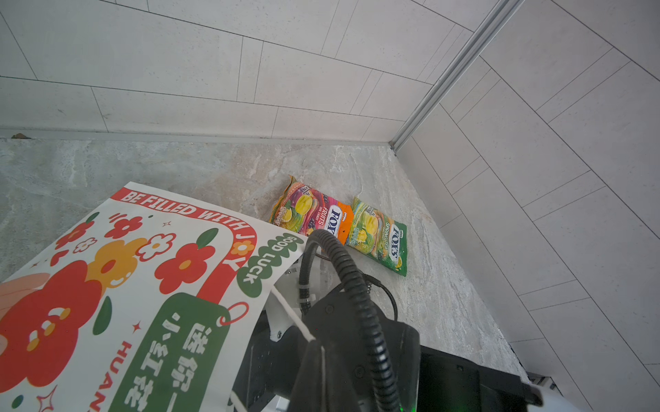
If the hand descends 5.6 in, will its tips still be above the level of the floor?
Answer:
yes
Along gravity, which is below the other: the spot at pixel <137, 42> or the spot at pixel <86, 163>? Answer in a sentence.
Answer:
Of the spot at pixel <137, 42> and the spot at pixel <86, 163>, the spot at pixel <86, 163> is lower.
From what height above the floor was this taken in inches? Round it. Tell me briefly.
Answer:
The camera is 16 in above the floor.
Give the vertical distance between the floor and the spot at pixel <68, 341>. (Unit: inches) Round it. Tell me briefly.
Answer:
The spot at pixel <68, 341> is 9 in above the floor.
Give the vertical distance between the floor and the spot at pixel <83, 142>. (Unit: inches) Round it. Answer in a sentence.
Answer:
Measured up from the floor, the spot at pixel <83, 142> is at 0 in.
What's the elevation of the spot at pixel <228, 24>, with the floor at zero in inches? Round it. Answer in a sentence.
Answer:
Relative to the floor, the height of the spot at pixel <228, 24> is 8 in.
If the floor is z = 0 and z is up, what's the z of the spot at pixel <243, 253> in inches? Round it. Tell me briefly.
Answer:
The spot at pixel <243, 253> is 10 in above the floor.
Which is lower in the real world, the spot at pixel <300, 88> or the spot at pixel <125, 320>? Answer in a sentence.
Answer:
Of the spot at pixel <300, 88> and the spot at pixel <125, 320>, the spot at pixel <300, 88> is lower.
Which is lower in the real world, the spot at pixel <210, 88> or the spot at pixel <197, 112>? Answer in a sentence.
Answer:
Of the spot at pixel <210, 88> and the spot at pixel <197, 112>, the spot at pixel <197, 112> is lower.
